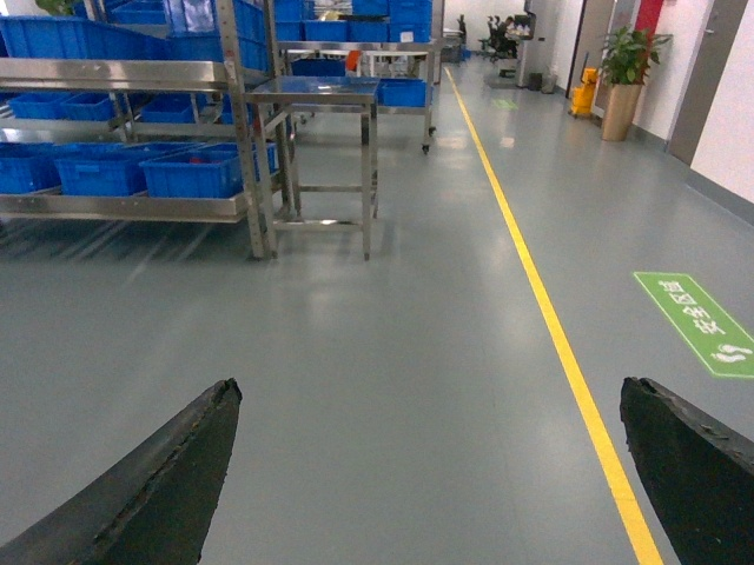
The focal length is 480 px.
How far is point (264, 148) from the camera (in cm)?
209.4
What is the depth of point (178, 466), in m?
0.076
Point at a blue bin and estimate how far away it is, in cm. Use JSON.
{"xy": [197, 173], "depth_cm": 203.1}
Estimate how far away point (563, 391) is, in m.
1.565
